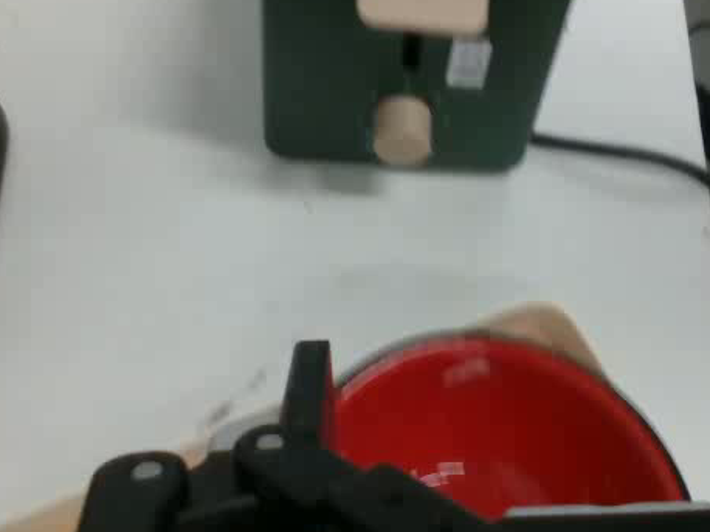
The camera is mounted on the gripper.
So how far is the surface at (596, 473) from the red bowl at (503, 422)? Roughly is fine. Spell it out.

forty-one millimetres

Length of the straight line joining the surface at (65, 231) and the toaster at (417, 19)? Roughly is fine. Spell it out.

two hundred six millimetres

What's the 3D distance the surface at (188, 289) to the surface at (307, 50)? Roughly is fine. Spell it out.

one hundred twenty-four millimetres

